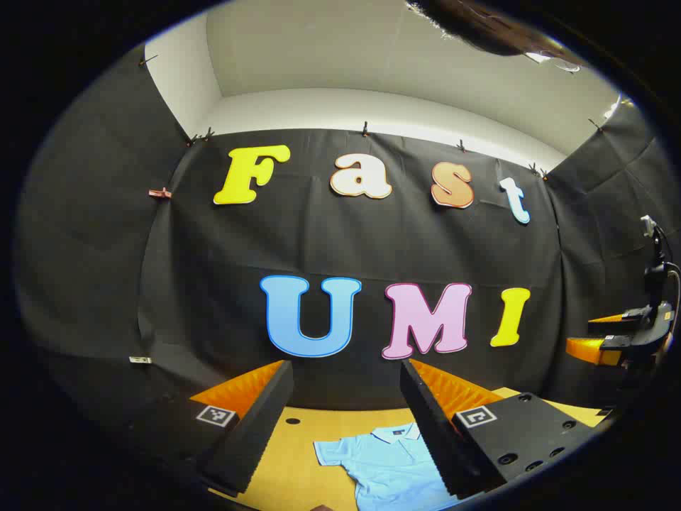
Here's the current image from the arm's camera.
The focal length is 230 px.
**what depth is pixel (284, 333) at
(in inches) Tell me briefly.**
In camera coordinates, pixel (284, 333) has a depth of 28.0 in.

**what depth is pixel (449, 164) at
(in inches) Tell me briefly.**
In camera coordinates, pixel (449, 164) has a depth of 36.4 in.

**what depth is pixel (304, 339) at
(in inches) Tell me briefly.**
In camera coordinates, pixel (304, 339) has a depth of 28.1 in.

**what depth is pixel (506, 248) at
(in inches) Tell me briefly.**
In camera coordinates, pixel (506, 248) has a depth of 32.6 in.

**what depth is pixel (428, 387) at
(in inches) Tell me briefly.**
In camera coordinates, pixel (428, 387) has a depth of 3.9 in.

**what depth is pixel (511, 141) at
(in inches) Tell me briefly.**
In camera coordinates, pixel (511, 141) has a depth of 55.6 in.

